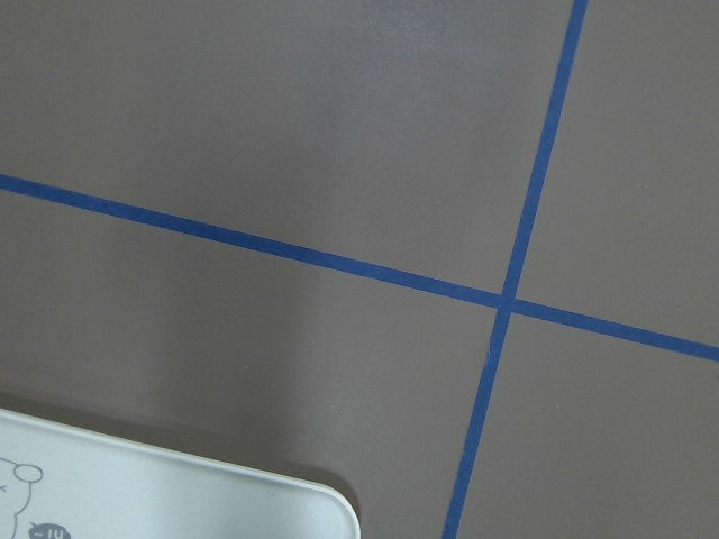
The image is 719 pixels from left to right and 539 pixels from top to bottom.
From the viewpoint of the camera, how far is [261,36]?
35.2cm

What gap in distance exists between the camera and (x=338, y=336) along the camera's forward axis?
14.10 inches

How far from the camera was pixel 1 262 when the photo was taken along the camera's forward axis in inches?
13.68

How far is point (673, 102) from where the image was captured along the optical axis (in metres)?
0.365

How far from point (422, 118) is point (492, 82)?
5.5 centimetres

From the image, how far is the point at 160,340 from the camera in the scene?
0.353 metres

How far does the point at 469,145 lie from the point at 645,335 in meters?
0.184

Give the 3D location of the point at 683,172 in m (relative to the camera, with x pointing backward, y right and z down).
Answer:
(-0.366, 0.229, -0.067)

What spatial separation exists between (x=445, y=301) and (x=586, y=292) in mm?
101

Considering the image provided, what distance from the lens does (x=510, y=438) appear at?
36.4 centimetres

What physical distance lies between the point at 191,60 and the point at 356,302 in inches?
7.84

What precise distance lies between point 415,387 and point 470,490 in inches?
3.24

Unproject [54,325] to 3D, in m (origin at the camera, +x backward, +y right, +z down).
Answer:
(-0.350, -0.206, 0.039)

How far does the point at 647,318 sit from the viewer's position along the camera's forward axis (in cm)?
36.7

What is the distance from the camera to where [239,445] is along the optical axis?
356 mm

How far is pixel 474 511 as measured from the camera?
0.364m

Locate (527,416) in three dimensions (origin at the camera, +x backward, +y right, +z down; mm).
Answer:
(-365, 118, 105)

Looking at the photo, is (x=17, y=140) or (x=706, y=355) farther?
(x=706, y=355)

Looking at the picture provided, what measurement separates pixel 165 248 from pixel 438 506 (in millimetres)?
260
